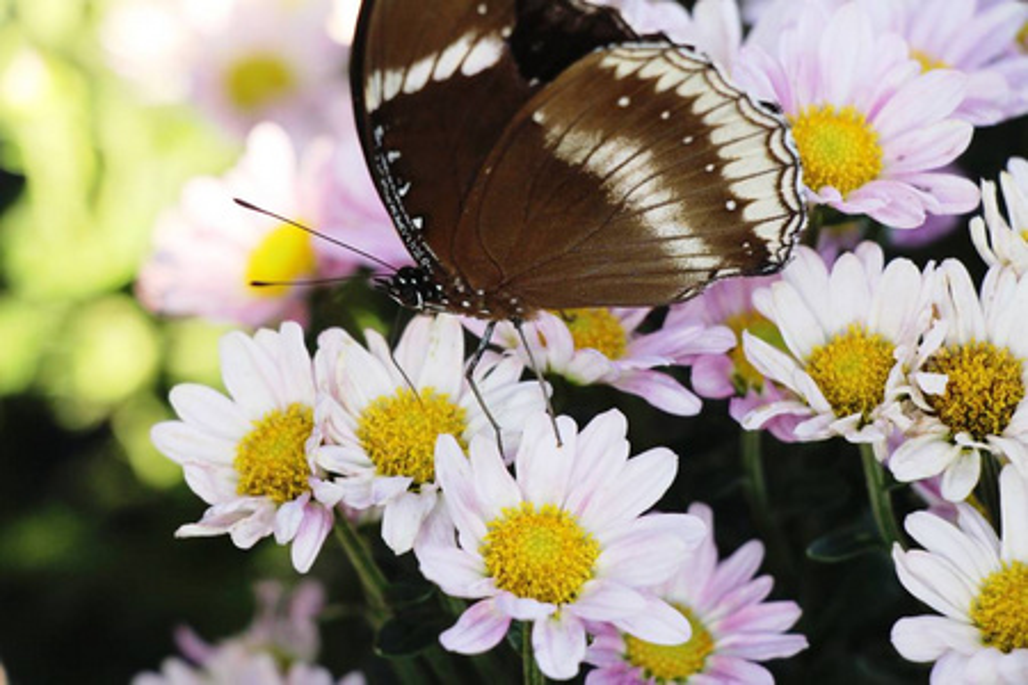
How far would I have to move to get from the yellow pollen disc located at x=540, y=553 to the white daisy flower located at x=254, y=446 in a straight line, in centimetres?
4.3 centimetres
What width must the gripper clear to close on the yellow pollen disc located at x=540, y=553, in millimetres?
14 millimetres
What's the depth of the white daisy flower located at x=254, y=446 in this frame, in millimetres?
268 millimetres
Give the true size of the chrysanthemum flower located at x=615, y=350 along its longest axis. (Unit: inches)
1.4 inches
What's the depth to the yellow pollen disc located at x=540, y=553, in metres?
0.249 metres
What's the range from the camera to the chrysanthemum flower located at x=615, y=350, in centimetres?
27.8 centimetres
